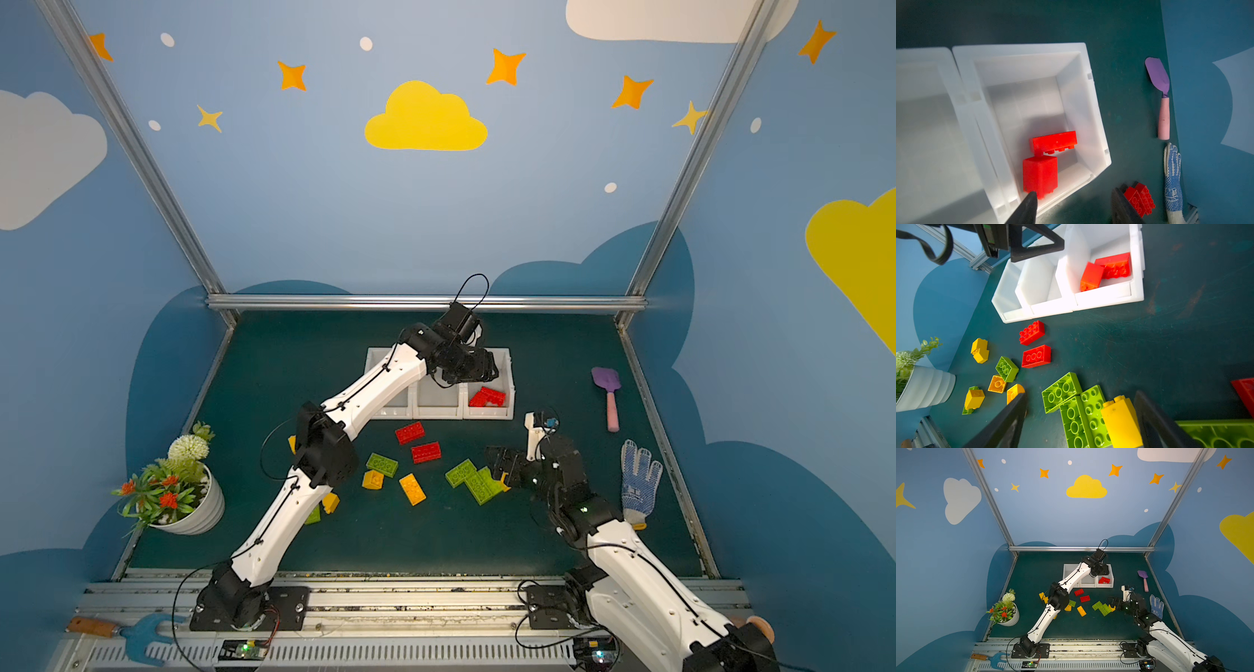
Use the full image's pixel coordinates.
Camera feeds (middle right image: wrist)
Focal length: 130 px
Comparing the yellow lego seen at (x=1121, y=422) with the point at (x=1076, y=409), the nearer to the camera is the yellow lego seen at (x=1121, y=422).
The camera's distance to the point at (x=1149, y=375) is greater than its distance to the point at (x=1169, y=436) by 10.3 cm.
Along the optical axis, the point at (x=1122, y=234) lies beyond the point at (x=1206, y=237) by 7.9 cm.
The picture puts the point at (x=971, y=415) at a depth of 34.5 cm.
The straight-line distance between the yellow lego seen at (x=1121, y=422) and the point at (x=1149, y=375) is 6.6 cm.
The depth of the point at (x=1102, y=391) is 18.7 cm.
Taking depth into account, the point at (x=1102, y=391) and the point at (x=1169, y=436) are 13.3 cm apart.
